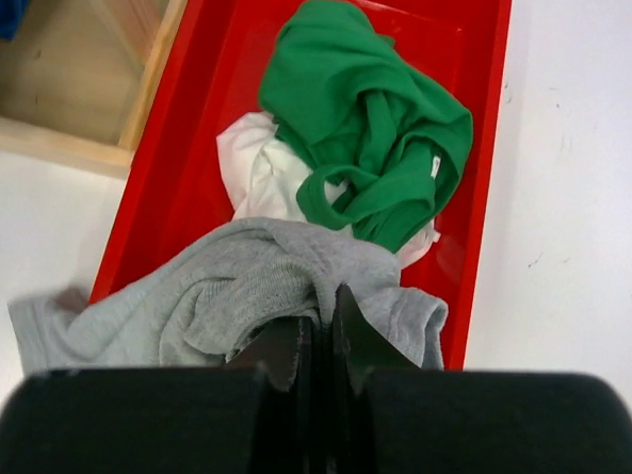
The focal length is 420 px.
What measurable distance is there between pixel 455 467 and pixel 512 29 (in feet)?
1.90

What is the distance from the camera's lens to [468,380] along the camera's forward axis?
3.3cm

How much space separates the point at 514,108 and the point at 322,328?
0.46 meters

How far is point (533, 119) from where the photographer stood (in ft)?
1.54

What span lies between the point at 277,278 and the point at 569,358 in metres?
0.42

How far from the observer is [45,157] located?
1.263 ft

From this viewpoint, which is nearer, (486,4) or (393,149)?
(393,149)

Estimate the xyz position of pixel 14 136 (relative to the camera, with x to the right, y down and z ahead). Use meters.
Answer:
(-0.251, -0.083, 0.351)

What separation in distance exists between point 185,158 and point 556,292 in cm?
40.5

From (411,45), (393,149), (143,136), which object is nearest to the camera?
(143,136)

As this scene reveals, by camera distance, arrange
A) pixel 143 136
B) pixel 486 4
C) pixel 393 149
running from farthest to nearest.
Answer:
pixel 486 4 → pixel 393 149 → pixel 143 136

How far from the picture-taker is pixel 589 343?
16.85 inches

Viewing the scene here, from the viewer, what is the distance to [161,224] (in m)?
0.38

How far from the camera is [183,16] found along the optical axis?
0.36 meters

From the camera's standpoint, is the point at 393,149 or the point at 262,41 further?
the point at 262,41

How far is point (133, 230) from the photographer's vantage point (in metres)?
0.33

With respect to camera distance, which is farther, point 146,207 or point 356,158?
point 356,158

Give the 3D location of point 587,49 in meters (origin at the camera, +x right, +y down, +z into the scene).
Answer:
(0.334, -0.230, 0.498)

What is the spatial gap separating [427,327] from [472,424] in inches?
4.29

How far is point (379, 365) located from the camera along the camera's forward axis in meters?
0.08

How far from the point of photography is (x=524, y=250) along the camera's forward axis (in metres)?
0.44

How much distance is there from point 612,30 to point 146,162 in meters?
0.57

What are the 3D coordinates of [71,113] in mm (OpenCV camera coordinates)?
(-234, -119, 405)
